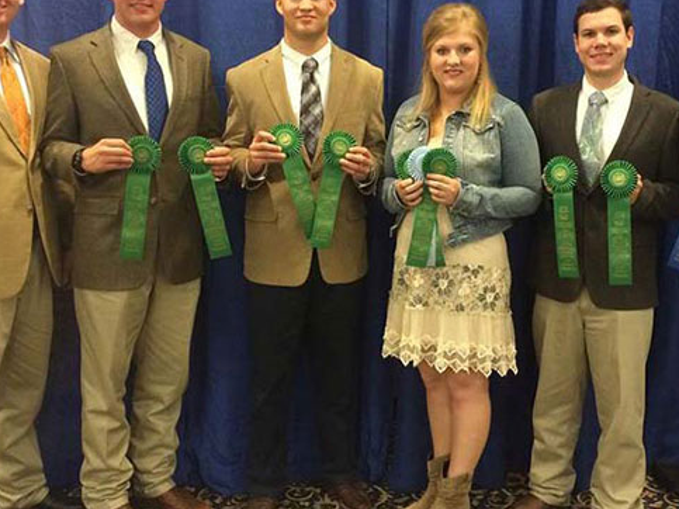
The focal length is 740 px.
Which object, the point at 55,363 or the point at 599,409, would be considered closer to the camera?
the point at 599,409

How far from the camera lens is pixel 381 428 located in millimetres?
2687

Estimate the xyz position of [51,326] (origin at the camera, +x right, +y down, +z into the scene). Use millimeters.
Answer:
(-898, 224, 2393)

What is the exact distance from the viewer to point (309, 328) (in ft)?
7.91

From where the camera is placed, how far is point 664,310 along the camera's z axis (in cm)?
256

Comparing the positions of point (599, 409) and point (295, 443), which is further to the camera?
point (295, 443)

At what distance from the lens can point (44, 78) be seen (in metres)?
2.26

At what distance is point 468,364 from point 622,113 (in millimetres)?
853

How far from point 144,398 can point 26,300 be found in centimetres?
48

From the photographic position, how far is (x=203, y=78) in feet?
7.59

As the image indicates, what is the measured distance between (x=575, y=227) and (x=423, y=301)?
0.50 metres

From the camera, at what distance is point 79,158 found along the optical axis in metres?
2.12

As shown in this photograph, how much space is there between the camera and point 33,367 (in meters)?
2.39

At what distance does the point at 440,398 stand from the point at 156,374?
911 mm

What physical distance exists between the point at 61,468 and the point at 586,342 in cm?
187

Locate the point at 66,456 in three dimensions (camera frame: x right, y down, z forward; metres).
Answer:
(-0.96, 0.71, 2.72)

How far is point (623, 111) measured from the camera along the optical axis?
81.7 inches

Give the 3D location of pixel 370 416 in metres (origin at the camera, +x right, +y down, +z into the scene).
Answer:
(0.11, 0.58, 2.69)

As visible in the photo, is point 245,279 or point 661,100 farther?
point 245,279

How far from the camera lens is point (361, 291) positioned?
238 centimetres

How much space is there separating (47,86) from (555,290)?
164cm
